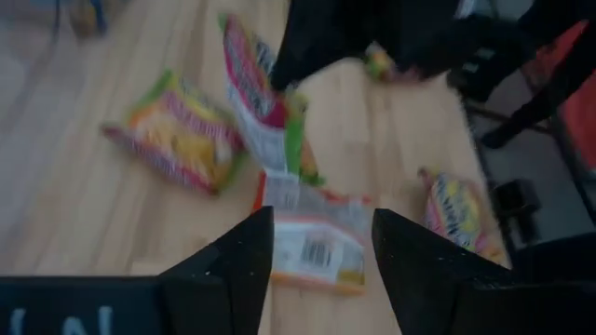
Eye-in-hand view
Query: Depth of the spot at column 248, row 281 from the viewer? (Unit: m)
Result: ~0.070 metres
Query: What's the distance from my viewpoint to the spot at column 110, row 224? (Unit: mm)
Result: ~287 millimetres
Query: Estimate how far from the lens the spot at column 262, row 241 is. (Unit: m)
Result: ~0.083 metres
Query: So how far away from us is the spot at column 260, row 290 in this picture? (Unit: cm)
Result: ~8.3 centimetres
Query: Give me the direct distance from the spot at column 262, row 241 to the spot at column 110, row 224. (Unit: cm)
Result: ~26.9 centimetres
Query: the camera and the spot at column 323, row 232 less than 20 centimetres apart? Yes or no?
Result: No
